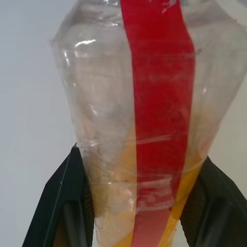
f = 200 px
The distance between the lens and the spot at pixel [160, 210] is 6.7 centimetres.
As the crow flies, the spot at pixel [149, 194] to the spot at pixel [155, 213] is 0.9 centimetres.
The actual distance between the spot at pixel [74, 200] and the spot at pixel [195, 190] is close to 3.9 centimetres.
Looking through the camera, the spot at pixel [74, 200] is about 6.0 centimetres away.
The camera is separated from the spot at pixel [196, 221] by 6.6 centimetres.
